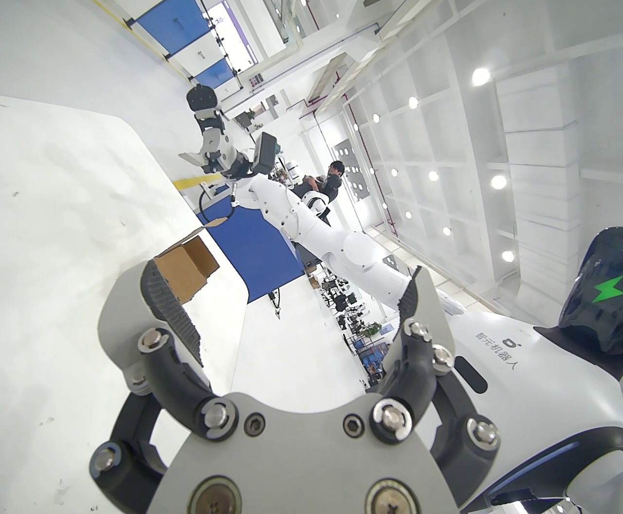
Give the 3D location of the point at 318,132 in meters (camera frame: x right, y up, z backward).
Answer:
(0.395, 3.418, -6.019)

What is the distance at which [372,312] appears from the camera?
5709mm

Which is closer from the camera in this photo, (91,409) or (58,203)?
(91,409)

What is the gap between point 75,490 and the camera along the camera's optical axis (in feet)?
0.583

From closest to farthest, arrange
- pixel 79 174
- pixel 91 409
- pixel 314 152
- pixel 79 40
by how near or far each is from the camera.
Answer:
pixel 91 409 → pixel 79 174 → pixel 79 40 → pixel 314 152

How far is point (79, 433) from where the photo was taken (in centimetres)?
20.8

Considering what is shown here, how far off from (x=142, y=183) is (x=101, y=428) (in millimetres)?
487

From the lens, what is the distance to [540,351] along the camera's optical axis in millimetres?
326

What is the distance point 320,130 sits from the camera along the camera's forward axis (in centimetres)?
597.5

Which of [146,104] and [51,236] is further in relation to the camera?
[146,104]

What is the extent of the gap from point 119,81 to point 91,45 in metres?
0.355

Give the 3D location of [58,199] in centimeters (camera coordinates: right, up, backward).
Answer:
(-34.5, 9.0, -30.4)

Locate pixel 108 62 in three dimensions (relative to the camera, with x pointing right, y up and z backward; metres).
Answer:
(-1.919, 1.973, -2.069)

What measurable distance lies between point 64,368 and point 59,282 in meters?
0.103

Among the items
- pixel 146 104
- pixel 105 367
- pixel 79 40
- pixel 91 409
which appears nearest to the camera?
pixel 91 409

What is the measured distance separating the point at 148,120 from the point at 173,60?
2596mm

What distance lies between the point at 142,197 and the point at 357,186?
6510 millimetres

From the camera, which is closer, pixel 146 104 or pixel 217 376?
pixel 217 376

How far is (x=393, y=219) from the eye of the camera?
6611mm

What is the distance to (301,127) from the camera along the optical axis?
594.8cm

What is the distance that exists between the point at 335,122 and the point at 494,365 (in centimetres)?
689.6

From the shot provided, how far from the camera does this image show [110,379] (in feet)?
0.869

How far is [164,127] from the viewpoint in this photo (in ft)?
8.725
